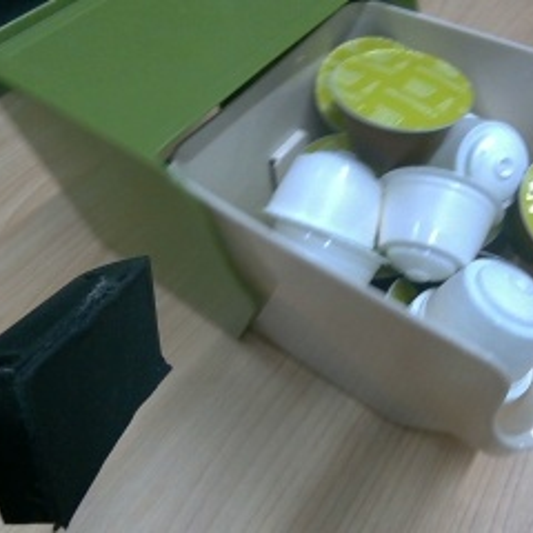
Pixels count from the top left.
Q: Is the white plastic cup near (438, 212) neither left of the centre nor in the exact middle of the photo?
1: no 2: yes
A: 2
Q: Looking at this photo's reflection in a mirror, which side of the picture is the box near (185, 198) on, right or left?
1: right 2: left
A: 1
